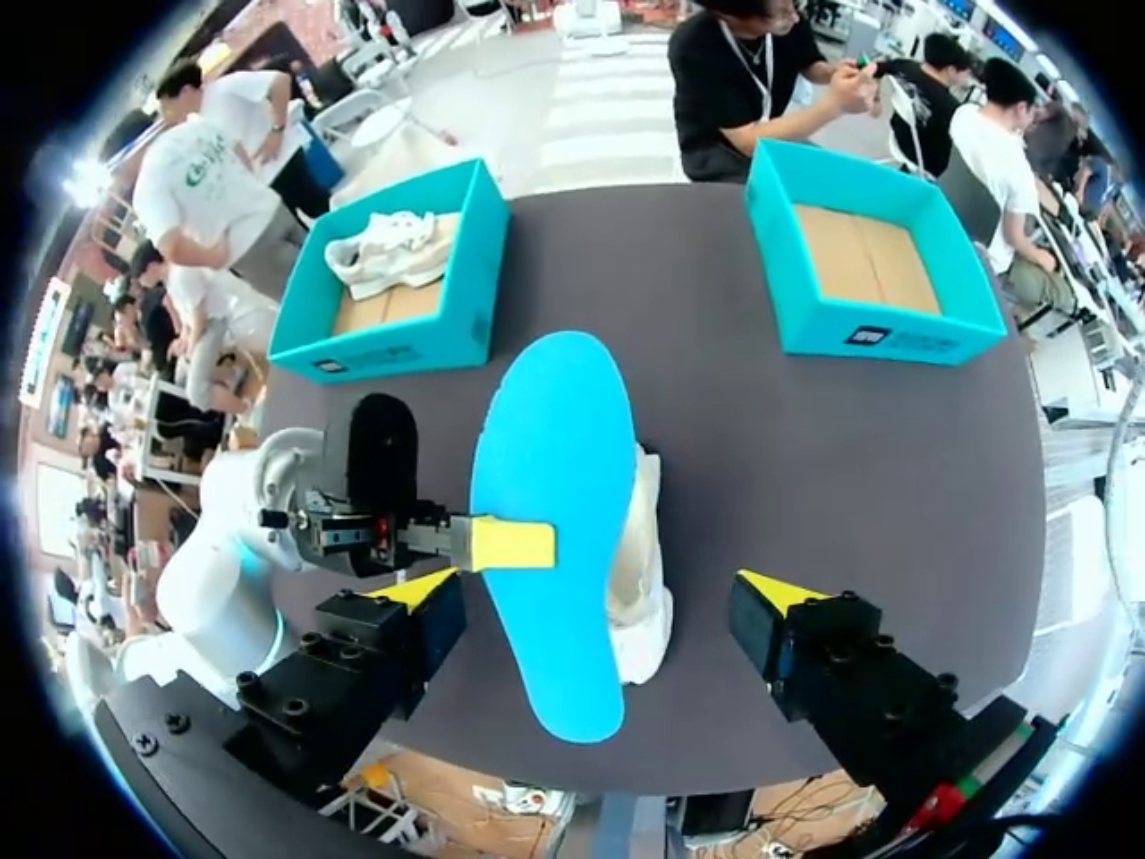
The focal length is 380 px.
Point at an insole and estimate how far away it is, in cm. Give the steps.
Pixel: (557, 519)
Edge pixels: (452, 530), (620, 540)
Size in pixels = √((620 - 452)² + (540 - 530)²) = 168 px
Actual size ≈ 8.2 cm
Distance = focal length · actual size / size in pixels = 380 · 8.2 / 168 = 18.5 cm
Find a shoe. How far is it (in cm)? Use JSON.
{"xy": [639, 573], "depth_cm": 33.8}
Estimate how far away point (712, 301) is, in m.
0.48
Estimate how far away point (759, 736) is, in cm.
36.4
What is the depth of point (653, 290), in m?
0.50
